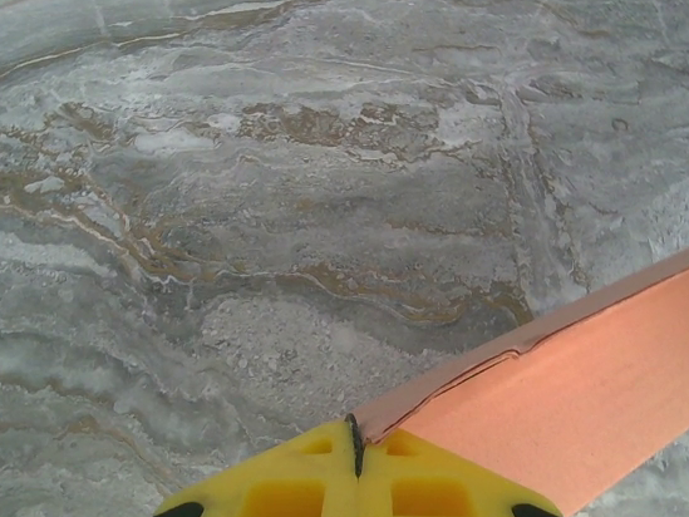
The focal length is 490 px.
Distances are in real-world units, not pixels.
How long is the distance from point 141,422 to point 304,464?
151mm

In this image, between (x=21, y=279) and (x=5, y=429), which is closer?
(x=5, y=429)

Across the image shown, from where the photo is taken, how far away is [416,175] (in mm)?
283

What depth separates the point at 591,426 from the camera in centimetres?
12.4

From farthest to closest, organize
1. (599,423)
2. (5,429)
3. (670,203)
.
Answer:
(670,203) → (5,429) → (599,423)

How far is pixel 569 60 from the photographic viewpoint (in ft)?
1.185

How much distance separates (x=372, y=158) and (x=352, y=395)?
13.4 cm

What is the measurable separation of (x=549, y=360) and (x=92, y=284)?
7.46 inches

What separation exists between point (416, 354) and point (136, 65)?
0.218 metres

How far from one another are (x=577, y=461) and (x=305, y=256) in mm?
156

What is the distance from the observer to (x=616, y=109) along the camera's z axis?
348mm

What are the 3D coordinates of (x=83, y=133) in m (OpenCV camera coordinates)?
(-0.132, -0.063, 0.250)

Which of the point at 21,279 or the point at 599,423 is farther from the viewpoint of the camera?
the point at 21,279

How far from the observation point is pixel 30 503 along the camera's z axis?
0.178 meters

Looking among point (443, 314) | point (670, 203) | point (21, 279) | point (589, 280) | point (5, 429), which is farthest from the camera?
point (670, 203)

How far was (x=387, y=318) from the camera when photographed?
24.1 centimetres

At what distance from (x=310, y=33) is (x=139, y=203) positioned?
160mm

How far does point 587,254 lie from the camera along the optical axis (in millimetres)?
285

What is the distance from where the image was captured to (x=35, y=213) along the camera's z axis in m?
0.227

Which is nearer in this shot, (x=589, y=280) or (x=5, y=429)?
(x=5, y=429)

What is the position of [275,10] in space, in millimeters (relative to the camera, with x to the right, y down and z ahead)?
(-44, -159, 318)

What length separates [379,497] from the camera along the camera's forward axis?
0.209 ft

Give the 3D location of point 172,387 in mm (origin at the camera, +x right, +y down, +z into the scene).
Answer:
(-72, 54, 206)
